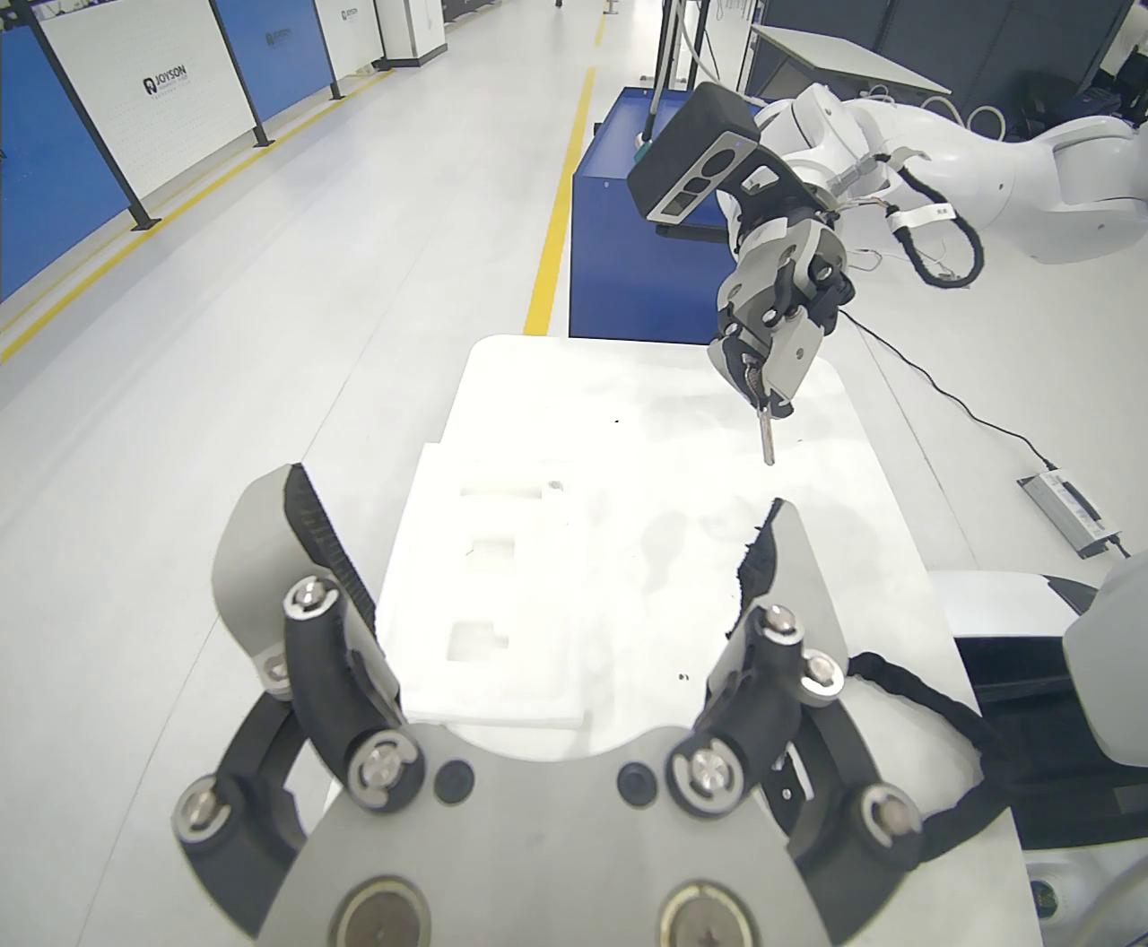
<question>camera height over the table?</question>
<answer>About 17.2 inches.</answer>
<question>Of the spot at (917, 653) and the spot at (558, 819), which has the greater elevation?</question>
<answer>The spot at (558, 819).</answer>
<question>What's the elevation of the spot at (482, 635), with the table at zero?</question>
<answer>About 0.9 inches.</answer>
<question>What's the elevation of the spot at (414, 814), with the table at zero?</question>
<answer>About 14.4 inches.</answer>
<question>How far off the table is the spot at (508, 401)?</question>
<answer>About 0.0 inches.</answer>
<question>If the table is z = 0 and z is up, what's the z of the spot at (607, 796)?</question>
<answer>About 14.4 inches.</answer>
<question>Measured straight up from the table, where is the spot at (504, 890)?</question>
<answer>About 14.5 inches.</answer>
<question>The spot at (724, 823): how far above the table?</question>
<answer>About 14.4 inches.</answer>
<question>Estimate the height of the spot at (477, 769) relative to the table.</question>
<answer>About 14.4 inches.</answer>
